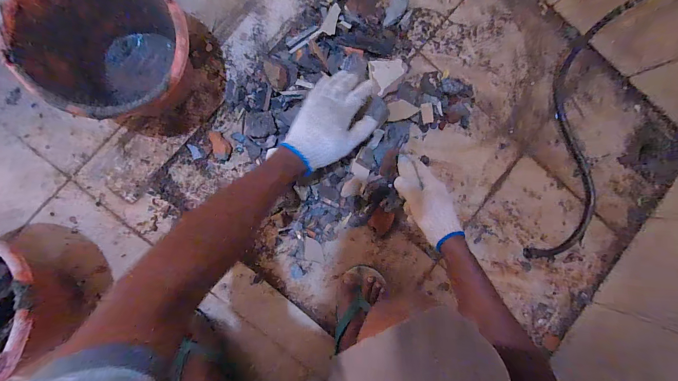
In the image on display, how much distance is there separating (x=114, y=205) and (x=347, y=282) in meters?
0.47

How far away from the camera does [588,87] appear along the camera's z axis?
64.1 cm

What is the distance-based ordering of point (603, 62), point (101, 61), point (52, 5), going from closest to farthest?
point (52, 5) < point (101, 61) < point (603, 62)

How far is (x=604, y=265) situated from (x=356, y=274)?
568 millimetres

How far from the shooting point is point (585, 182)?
2.131ft

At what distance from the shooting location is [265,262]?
1.895 feet

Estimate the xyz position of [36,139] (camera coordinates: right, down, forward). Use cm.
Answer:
(-56.5, -9.5, 53.2)

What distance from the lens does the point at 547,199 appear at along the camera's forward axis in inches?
25.47

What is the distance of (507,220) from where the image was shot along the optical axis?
0.64 m

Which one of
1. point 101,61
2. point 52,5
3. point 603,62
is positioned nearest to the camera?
point 52,5

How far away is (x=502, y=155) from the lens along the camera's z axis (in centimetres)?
64.0

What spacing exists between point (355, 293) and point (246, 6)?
2.040 feet

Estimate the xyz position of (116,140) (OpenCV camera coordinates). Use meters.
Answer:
(-0.429, -0.096, 0.550)

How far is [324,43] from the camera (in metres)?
0.57

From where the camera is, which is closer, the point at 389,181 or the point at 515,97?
the point at 389,181

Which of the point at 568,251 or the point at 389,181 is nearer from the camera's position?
the point at 389,181

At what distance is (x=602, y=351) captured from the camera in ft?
1.88

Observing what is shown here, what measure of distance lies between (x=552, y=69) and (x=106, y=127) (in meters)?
0.94

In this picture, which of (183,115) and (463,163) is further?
(463,163)

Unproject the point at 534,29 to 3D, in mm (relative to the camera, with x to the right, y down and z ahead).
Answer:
(433, -358, 633)

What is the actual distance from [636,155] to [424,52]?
548 millimetres

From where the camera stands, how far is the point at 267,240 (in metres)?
0.58

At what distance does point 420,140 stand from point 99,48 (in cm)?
62.7
